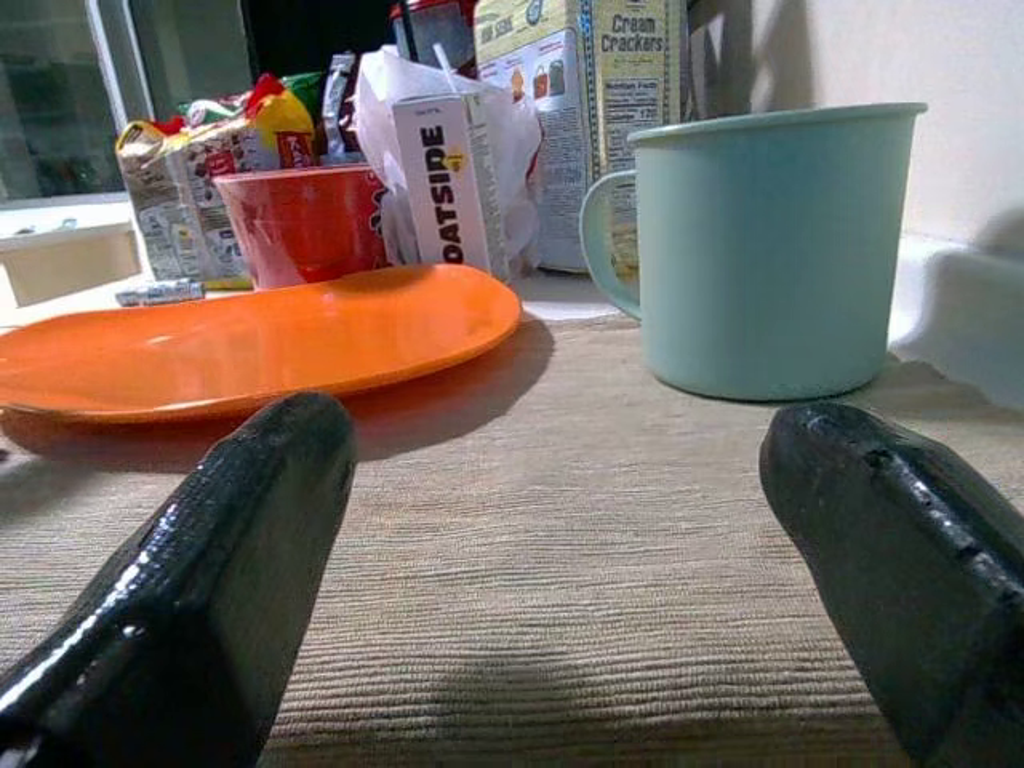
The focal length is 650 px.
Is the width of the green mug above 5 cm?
Yep
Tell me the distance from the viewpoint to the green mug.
Approx. 17.6 cm
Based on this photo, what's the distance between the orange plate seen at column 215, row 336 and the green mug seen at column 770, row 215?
Approx. 26.9 cm
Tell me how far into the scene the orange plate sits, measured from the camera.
Approx. 32.7 cm
